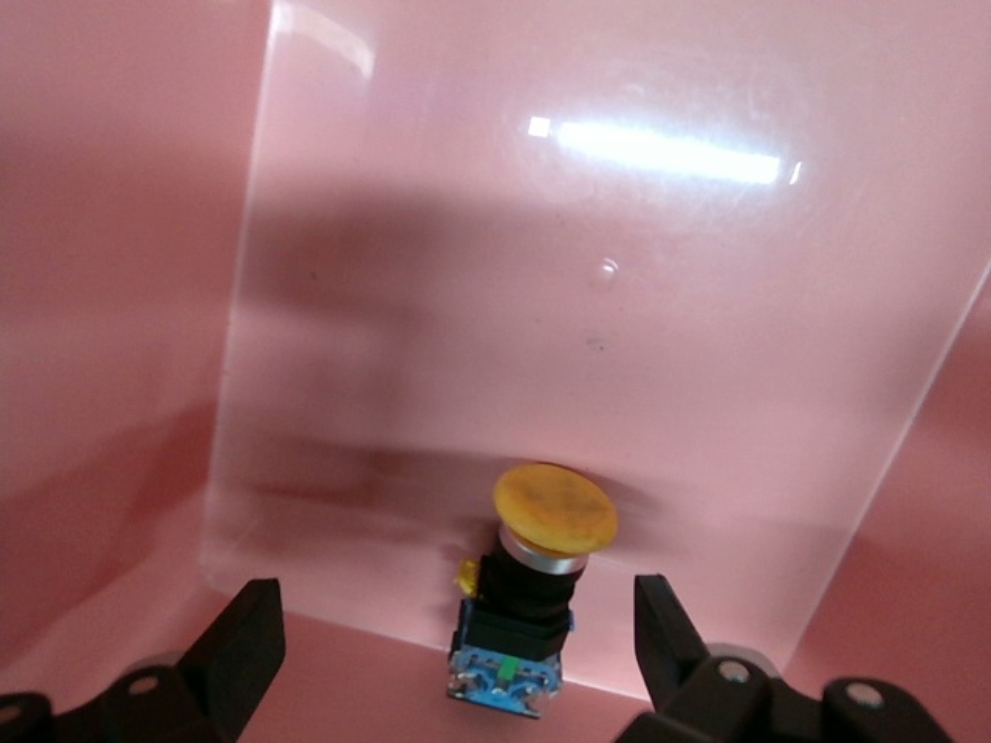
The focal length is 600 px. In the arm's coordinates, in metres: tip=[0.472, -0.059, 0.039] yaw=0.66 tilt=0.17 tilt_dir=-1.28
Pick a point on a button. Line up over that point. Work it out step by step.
Button: pixel (533, 602)
Spot straight below the gripper: (473, 516)
Gap right in the image ≈ 0.020 m
Gap up in the image ≈ -0.013 m
Image right, in the arm's axes = (cos(yaw), sin(yaw)) = (cos(0.66), sin(0.66)) = (0.790, 0.613)
Image up, in the arm's axes = (-sin(yaw), cos(yaw)) = (-0.613, 0.790)
Move = gap right × image right + gap up × image up = 0.020 × (0.790, 0.613) + (-0.013) × (-0.613, 0.790) = (0.024, 0.002) m
Goal = tip + move = (0.472, -0.059) + (0.024, 0.002) = (0.496, -0.057) m
Distance to move = √(0.024² + 0.002²) = 0.024 m
Lined up to begin with (within 0.02 m)? 0.024 ≥ 0.02, so no
